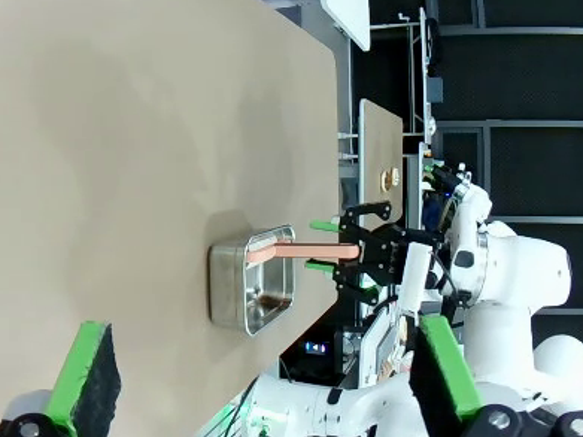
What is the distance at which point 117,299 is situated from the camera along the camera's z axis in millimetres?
489

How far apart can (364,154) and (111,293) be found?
171.6 cm

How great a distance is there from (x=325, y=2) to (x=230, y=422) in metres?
0.965

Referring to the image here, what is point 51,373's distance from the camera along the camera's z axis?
40.4 cm

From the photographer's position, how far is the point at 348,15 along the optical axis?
141.5 centimetres

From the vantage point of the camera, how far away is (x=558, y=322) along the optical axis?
426.9 centimetres

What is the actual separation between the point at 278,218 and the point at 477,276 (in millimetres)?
359

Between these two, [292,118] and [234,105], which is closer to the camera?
[234,105]

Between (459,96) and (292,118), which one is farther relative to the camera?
(459,96)

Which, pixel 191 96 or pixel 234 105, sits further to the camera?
pixel 234 105

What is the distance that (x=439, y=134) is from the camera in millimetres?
4582

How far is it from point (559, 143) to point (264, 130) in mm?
4115

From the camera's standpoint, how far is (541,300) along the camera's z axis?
2.176ft

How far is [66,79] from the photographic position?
40.9cm

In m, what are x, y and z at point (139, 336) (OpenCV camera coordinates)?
(-0.152, 0.120, 0.522)

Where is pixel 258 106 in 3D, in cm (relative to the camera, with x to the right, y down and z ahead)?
(-4.9, -16.8, 80.1)

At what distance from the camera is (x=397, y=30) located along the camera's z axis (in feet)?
15.090

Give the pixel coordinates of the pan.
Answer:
[252, 287]
